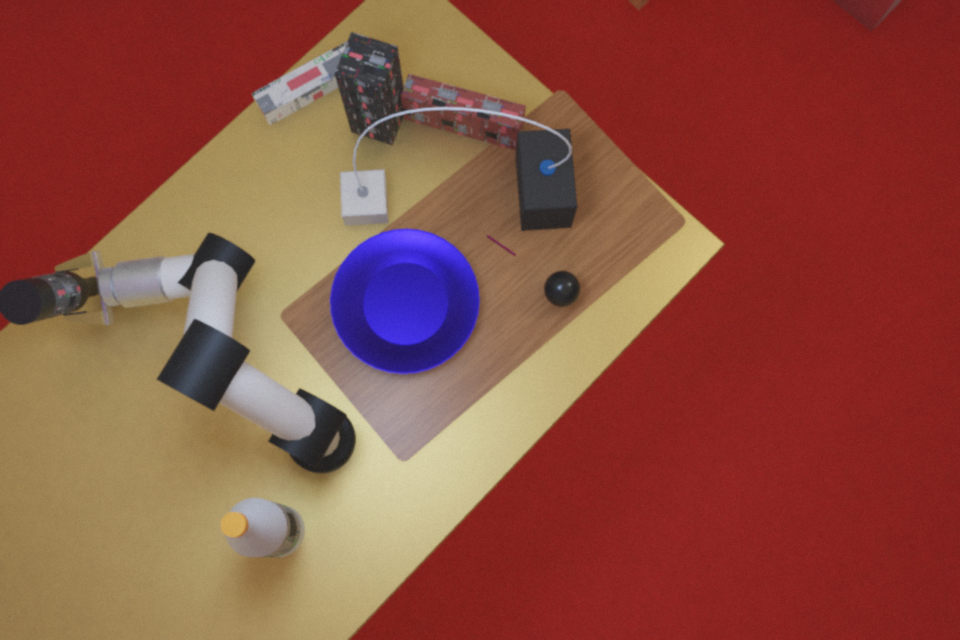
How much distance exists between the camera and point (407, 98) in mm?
1583

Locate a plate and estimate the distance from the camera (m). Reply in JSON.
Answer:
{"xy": [404, 301], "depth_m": 1.594}

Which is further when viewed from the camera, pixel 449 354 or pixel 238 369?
pixel 449 354

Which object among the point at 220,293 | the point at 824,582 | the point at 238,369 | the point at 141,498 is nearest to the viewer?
the point at 238,369

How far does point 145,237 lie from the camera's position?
1.622m

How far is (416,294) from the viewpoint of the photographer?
1596mm

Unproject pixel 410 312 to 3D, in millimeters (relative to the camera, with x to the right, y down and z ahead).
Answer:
(-108, -12, 1590)

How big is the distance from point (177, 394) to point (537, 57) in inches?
52.61

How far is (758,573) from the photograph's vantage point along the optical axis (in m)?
2.214

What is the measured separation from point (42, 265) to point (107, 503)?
40.57 inches

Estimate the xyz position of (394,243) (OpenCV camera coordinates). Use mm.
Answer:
(-134, -120, 1602)

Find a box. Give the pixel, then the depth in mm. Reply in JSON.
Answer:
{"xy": [462, 120], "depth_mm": 1603}

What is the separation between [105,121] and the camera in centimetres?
244.3

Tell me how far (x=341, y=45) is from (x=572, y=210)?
1.551 feet

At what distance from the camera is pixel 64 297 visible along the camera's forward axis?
1415mm

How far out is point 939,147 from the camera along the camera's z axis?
2442 millimetres

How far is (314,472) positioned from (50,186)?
4.222ft

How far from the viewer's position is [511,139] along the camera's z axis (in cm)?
161.9

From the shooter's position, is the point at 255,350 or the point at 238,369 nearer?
the point at 238,369
